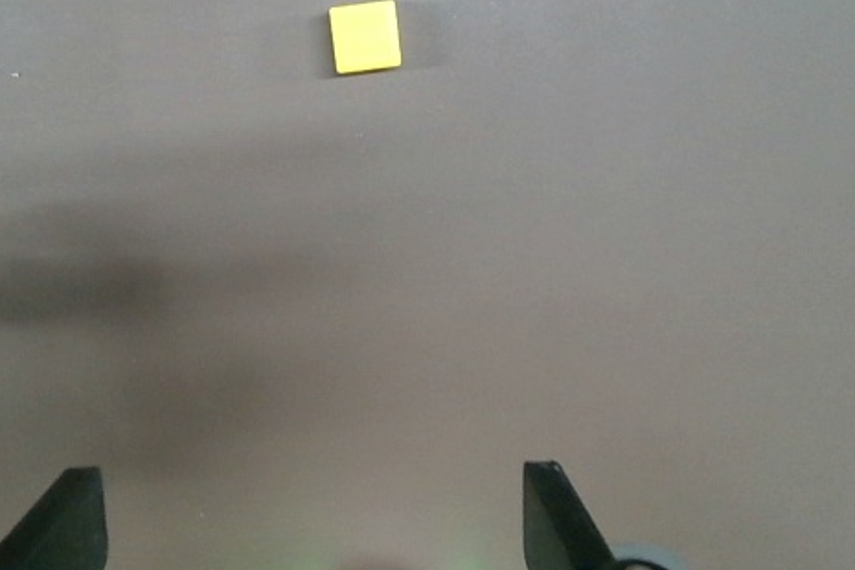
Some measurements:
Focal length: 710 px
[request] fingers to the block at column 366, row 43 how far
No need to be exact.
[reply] ~442 millimeters
